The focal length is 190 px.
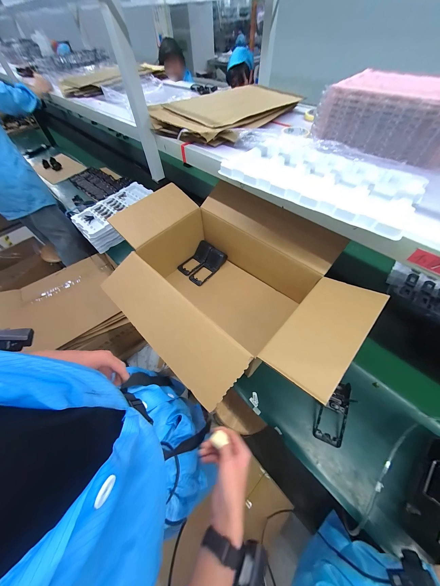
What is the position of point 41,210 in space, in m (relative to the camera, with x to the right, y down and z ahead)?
(-1.204, -0.559, 1.308)

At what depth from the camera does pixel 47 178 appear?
1.686 metres

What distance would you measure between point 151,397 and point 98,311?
1.019 metres

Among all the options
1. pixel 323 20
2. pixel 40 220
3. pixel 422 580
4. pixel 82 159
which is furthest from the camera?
pixel 82 159

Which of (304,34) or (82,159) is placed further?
(82,159)

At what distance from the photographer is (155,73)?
4.004 feet

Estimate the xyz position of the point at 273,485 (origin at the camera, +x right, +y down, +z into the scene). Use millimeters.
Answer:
(233, 834, 842)

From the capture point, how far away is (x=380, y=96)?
46.9 cm

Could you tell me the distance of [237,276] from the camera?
2.716 feet

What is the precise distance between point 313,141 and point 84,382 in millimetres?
804

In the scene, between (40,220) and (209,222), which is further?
(40,220)

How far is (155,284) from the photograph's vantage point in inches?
23.13

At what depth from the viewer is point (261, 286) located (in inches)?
31.03

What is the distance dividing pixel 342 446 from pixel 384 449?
10.0 cm

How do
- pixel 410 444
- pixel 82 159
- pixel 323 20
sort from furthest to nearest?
pixel 82 159 → pixel 323 20 → pixel 410 444

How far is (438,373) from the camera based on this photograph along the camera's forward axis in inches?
28.78

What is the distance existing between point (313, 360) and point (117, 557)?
1.255ft

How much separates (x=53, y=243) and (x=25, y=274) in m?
0.512

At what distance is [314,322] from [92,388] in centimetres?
46.0

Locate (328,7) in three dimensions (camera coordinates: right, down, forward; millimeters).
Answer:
(408, -1074, 729)

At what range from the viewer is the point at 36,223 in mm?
1336

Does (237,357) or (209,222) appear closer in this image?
(237,357)

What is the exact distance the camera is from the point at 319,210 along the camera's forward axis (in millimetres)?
412
